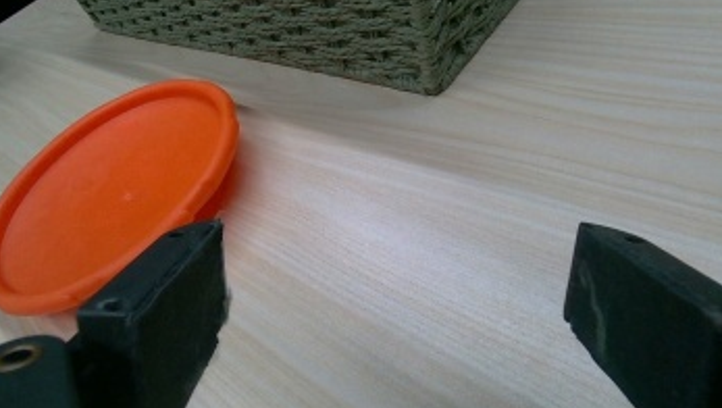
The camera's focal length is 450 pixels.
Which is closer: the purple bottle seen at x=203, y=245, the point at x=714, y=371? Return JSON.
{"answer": null}
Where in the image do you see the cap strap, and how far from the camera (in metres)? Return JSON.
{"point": null, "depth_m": null}
What distance is there between the point at x=325, y=63 and the point at x=650, y=269? Answer in metres. Round it. Return JSON.
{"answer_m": 0.22}
At which pixel can you see the basket, and how far away, in metres? Return JSON.
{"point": [327, 13], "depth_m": 0.23}
Give the pixel coordinates of the orange plate. Return JSON.
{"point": [109, 196]}
does the point at x=385, y=7 sit further than 0.084 meters away from the lens
Return JSON.
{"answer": true}
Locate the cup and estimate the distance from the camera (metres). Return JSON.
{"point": null, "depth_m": null}
